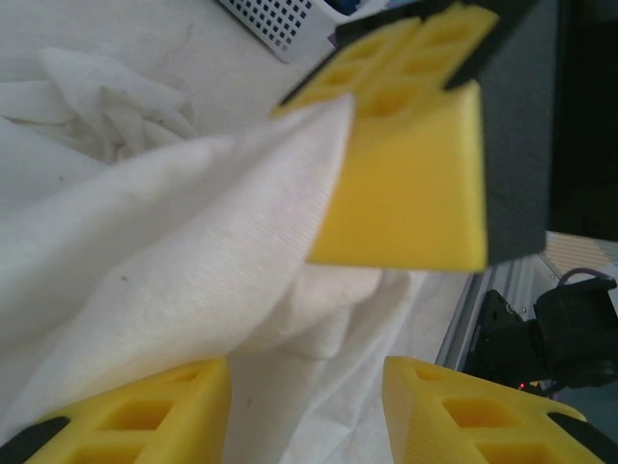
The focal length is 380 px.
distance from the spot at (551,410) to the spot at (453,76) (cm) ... 6
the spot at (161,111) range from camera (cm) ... 25
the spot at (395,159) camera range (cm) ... 6
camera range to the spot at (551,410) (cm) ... 6
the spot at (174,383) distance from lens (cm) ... 8
